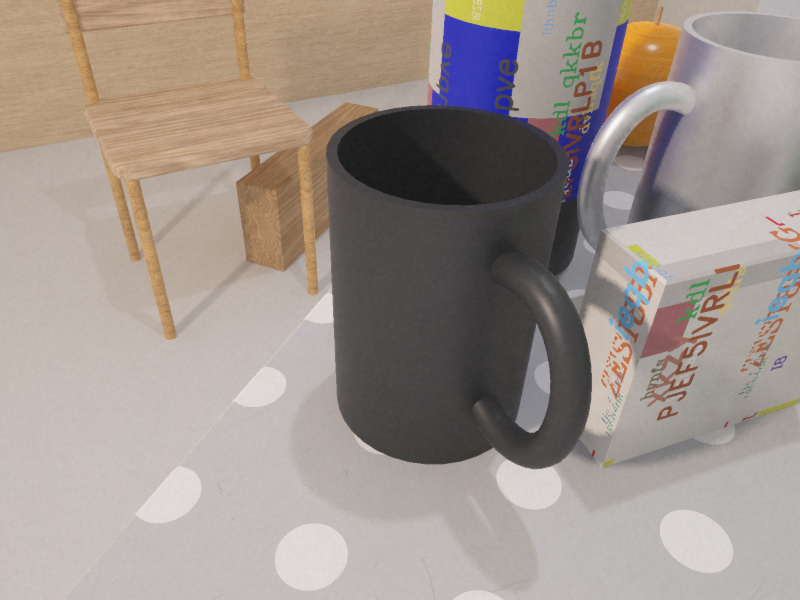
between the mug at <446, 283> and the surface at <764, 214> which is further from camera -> the surface at <764, 214>
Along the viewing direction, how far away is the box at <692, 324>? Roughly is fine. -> 18 centimeters
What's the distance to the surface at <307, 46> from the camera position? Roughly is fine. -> 271 centimeters
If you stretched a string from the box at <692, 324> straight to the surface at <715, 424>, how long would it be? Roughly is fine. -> 6 centimeters
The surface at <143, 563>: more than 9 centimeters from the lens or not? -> yes
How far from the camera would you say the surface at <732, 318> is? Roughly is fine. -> 19 centimeters
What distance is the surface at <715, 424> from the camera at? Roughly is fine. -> 22 centimeters
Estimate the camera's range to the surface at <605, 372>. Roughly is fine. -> 20 centimeters
